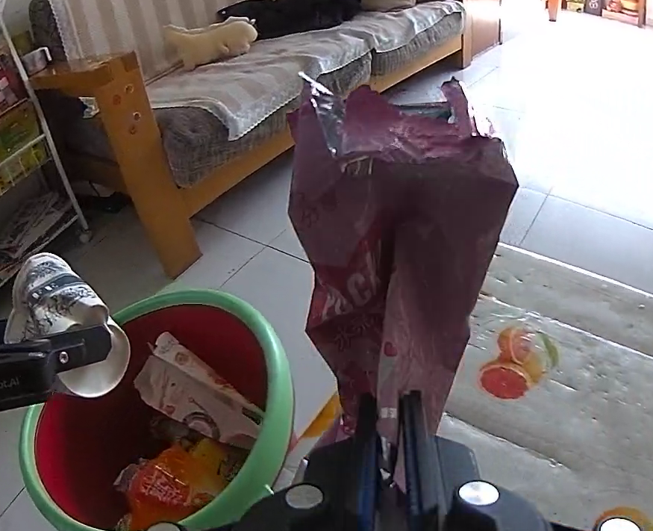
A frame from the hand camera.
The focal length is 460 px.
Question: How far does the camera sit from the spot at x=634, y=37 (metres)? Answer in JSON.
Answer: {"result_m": 2.84}

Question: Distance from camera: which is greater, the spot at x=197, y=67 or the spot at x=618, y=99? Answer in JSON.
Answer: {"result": "spot at x=618, y=99"}

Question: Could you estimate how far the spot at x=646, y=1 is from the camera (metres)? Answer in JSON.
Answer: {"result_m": 3.14}

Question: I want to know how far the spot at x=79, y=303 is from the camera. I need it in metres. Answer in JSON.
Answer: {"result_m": 0.21}

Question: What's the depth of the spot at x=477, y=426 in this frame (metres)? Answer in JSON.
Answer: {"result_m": 0.30}

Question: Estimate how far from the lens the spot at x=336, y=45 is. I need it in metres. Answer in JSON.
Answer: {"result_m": 1.37}

